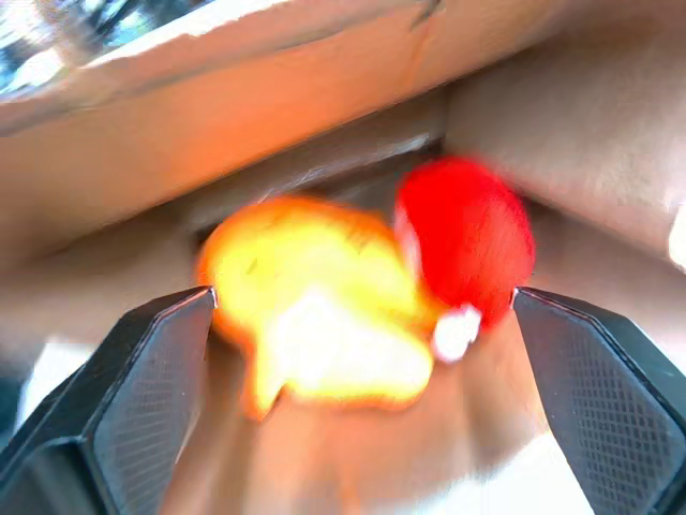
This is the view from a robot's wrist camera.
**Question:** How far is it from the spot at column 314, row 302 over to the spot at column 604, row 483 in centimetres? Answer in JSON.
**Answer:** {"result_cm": 9.9}

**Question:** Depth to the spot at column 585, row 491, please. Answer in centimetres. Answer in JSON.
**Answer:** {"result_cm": 7.6}

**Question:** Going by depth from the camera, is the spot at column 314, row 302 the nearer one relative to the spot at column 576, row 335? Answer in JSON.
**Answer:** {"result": false}

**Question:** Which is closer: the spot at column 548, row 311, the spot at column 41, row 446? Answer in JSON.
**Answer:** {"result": "spot at column 41, row 446"}

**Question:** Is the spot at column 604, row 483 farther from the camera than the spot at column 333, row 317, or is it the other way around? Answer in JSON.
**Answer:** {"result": "spot at column 333, row 317"}

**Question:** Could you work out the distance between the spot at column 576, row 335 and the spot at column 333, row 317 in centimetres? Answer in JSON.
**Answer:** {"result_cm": 8.6}

